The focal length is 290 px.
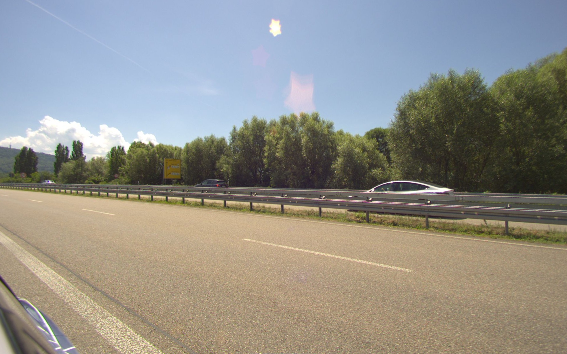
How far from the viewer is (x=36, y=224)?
9.99 m

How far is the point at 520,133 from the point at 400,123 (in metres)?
8.97

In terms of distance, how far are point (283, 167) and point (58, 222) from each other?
23.8 m

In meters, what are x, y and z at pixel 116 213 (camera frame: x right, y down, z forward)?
(-7.19, 1.61, 13.04)

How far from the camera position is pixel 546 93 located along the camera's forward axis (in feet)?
71.5

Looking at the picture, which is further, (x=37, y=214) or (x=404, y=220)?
(x=37, y=214)

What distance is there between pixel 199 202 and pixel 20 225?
9625 mm

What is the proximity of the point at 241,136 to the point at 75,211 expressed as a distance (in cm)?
2643

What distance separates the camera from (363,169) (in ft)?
94.9

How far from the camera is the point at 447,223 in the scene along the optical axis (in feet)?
30.7

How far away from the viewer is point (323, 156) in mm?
31643

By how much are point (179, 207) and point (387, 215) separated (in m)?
10.7

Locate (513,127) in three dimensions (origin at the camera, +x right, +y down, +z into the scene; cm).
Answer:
(1776, -359, 2228)

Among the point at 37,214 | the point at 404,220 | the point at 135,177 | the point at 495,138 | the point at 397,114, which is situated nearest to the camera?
the point at 404,220

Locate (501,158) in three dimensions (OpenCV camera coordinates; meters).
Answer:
(16.61, -1.27, 21.99)

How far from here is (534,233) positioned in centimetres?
782

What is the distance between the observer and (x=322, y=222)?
1015 centimetres

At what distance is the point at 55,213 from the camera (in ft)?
43.9

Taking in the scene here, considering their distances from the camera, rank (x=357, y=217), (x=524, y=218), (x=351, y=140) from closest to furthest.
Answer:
(x=524, y=218), (x=357, y=217), (x=351, y=140)

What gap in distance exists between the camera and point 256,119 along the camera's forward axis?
41.1 meters

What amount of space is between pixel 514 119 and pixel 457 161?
18.9 ft

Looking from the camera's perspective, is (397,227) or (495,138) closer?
(397,227)

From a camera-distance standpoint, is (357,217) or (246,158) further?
(246,158)
